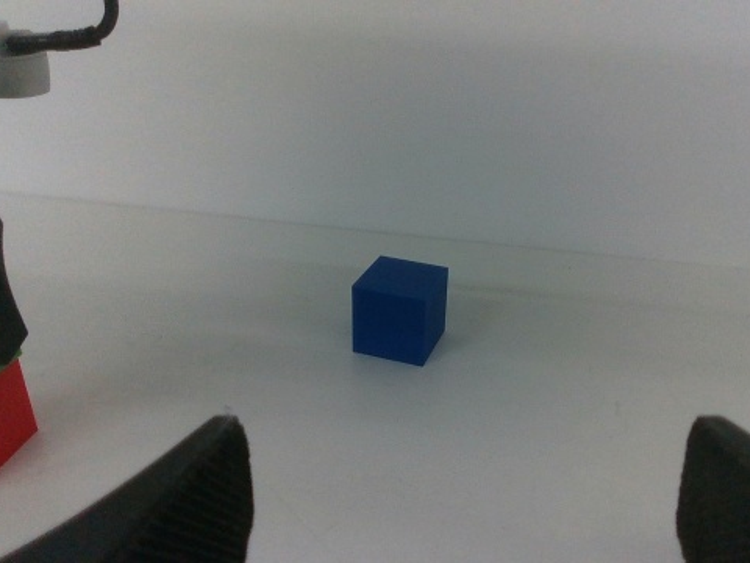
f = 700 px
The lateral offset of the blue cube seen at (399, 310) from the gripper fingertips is 0.025 meters left.
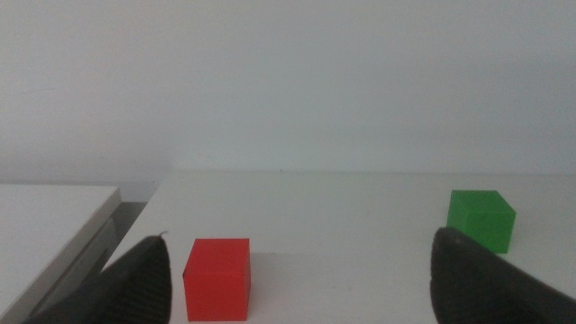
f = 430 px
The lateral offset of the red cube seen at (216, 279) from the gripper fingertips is 0.061 meters left.
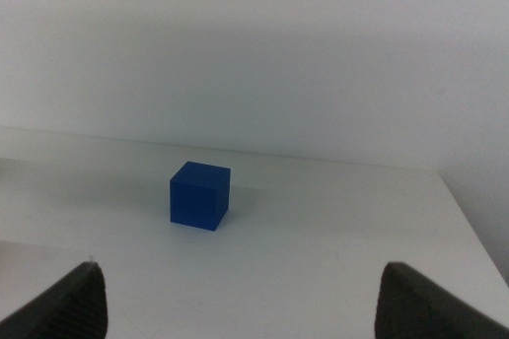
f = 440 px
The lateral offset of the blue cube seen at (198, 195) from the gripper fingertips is 0.026 meters left.
